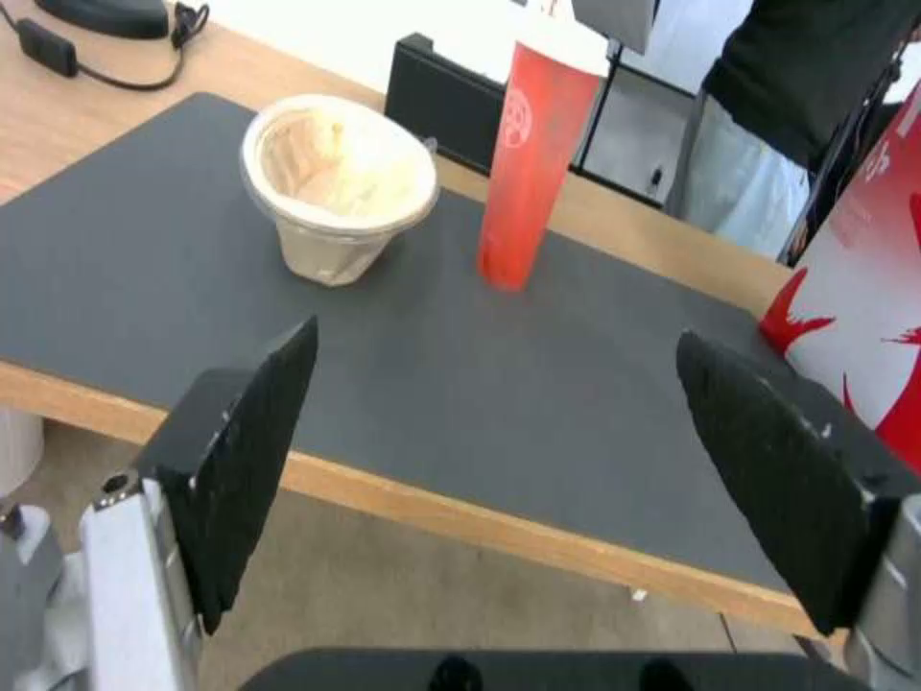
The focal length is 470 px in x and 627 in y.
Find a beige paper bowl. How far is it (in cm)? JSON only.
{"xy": [341, 178], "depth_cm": 45.7}
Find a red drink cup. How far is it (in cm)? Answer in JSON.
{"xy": [561, 56], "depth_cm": 37.0}
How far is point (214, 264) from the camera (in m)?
0.354
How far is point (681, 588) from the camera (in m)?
0.310
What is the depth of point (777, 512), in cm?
9.4
